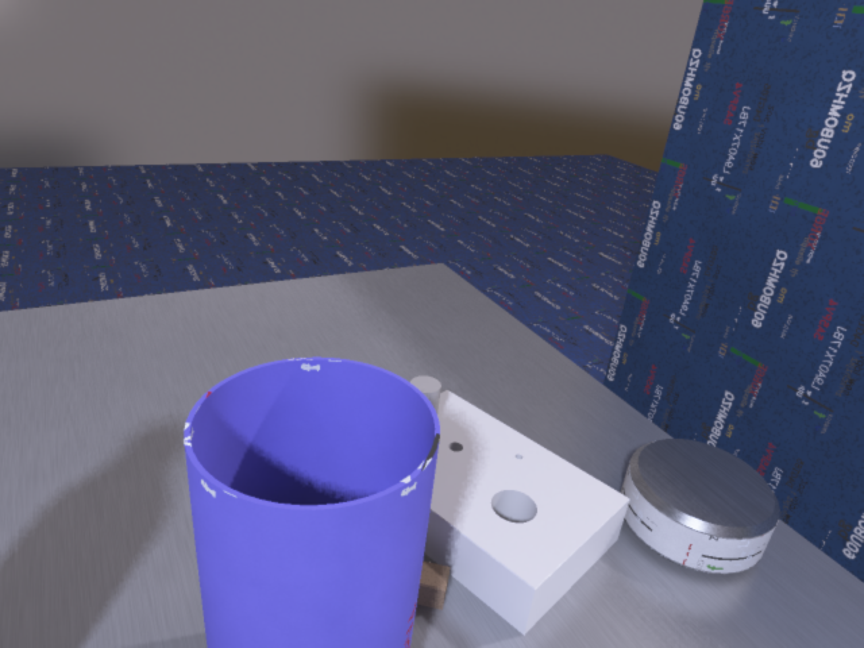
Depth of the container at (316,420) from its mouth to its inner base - 13.7 centimetres
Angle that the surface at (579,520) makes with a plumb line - 90°
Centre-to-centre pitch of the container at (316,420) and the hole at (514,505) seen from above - 12.9 centimetres
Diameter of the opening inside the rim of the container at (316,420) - 7.9 centimetres
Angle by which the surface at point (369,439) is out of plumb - 0°
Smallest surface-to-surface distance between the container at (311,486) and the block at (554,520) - 5.2 centimetres
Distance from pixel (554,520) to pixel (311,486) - 13.8 centimetres
